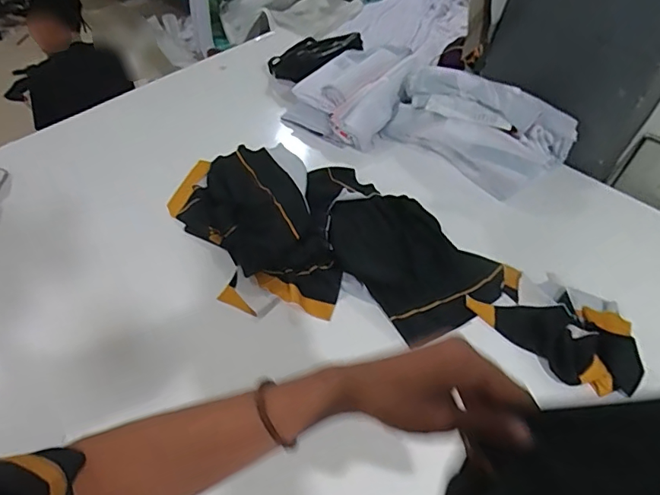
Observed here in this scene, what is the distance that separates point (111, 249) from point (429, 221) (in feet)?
1.922

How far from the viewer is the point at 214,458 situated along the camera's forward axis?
359mm

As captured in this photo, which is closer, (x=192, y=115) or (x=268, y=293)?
(x=268, y=293)

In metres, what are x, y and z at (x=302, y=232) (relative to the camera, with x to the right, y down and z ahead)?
(-0.051, -0.026, 0.862)

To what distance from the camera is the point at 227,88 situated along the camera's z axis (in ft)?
4.219

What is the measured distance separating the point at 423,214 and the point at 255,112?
0.585 meters

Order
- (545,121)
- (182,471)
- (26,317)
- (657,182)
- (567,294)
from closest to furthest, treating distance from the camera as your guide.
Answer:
1. (182,471)
2. (26,317)
3. (567,294)
4. (545,121)
5. (657,182)

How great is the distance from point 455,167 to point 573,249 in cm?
28.0

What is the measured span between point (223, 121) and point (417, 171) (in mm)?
554

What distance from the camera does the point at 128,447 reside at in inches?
13.67

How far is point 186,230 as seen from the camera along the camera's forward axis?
0.922 metres

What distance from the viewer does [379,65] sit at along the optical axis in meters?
1.152

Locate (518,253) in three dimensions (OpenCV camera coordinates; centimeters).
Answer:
(38.3, 1.5, 105.5)

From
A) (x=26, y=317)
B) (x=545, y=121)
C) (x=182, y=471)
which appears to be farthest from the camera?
(x=545, y=121)

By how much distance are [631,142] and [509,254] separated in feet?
1.331

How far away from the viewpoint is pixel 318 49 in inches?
49.43

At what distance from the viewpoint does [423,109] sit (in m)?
1.062

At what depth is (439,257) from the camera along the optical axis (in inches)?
34.95

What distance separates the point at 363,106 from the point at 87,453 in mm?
932

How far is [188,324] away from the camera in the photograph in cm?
81.0

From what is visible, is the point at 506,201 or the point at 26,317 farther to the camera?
the point at 506,201

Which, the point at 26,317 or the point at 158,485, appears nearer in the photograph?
the point at 158,485

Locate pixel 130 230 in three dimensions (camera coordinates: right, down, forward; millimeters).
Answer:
(-375, -31, 890)
